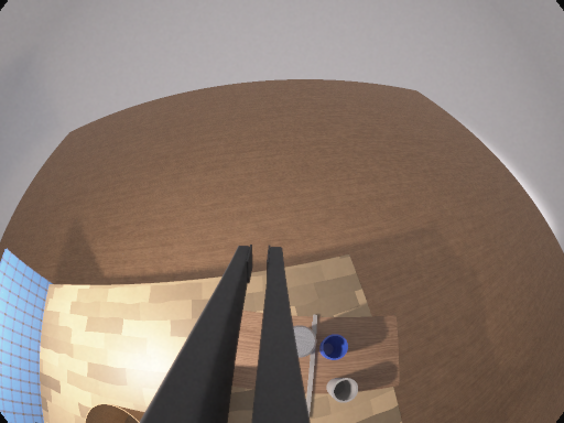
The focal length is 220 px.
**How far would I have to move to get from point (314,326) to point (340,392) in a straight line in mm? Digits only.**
187

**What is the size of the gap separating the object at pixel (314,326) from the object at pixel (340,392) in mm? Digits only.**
34

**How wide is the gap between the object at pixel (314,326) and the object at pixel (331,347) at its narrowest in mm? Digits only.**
10

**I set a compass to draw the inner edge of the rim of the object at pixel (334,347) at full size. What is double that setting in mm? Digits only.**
51

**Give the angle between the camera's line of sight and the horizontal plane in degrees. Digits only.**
51

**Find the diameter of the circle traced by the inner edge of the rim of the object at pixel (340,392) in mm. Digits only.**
48

